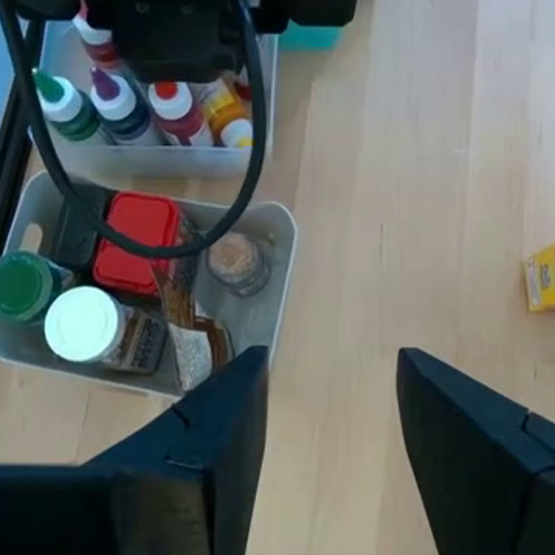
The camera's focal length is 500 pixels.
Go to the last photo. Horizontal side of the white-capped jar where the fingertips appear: right
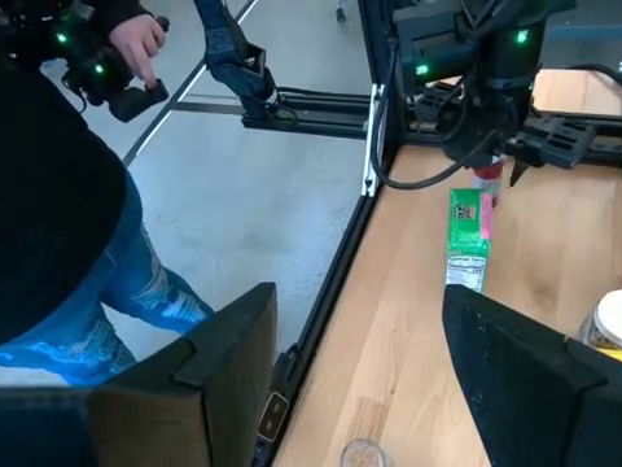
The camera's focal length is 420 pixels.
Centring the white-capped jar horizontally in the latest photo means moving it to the left.
